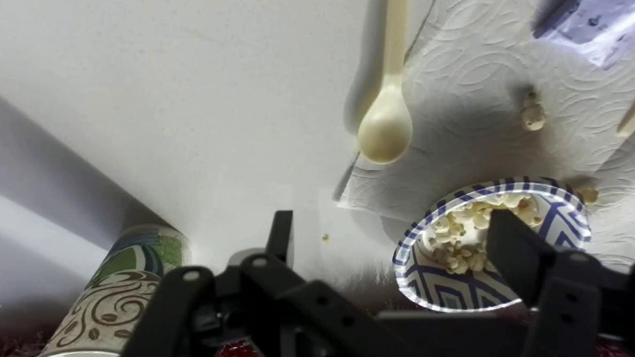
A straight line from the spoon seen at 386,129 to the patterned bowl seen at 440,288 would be 162 mm long.
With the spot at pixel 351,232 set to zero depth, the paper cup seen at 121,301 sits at -84 mm.
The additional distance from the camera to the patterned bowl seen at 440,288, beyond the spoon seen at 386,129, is 78 mm.
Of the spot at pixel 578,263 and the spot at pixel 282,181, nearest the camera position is the spot at pixel 578,263.
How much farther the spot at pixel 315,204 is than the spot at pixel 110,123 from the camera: 50 mm.
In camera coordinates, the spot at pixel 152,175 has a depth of 279 mm.
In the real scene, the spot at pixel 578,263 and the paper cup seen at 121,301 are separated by 238 mm, point to point.
